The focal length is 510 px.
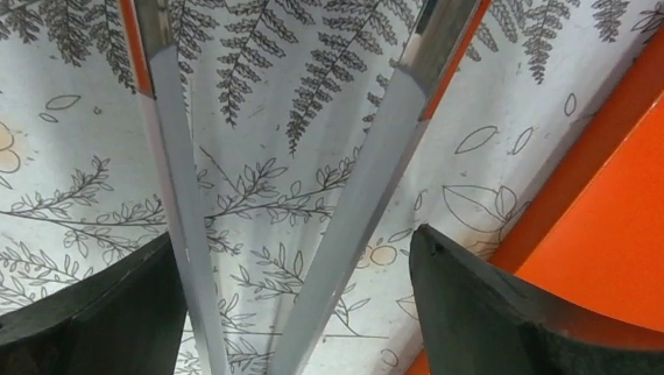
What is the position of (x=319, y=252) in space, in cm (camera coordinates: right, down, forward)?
(-0.4, 1.9, 15.3)

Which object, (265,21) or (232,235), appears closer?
(265,21)

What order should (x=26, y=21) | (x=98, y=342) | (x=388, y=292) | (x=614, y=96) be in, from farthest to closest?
(x=388, y=292)
(x=614, y=96)
(x=26, y=21)
(x=98, y=342)

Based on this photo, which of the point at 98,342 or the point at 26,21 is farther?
the point at 26,21

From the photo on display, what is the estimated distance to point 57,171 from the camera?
5.22 inches

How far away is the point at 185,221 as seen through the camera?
12.0 centimetres

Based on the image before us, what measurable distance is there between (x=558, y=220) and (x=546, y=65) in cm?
4.2

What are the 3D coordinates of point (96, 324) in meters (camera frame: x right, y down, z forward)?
(-0.038, 0.022, 0.080)

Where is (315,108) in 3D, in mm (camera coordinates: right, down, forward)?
(-5, -21, 131)

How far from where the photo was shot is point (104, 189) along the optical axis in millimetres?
137

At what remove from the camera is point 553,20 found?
12.5 centimetres

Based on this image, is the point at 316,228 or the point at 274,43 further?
the point at 316,228

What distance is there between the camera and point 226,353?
0.570 ft

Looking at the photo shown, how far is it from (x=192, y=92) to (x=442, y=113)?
2.57 inches

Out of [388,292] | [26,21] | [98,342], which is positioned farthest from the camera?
[388,292]

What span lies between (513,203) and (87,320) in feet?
0.399

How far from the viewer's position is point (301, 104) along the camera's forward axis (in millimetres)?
130

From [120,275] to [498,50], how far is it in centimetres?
10.3

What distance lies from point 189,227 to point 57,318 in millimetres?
47

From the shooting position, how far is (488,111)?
0.137m

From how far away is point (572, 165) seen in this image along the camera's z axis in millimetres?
144

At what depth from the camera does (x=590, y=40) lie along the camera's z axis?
0.129m

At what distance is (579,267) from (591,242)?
1.0cm
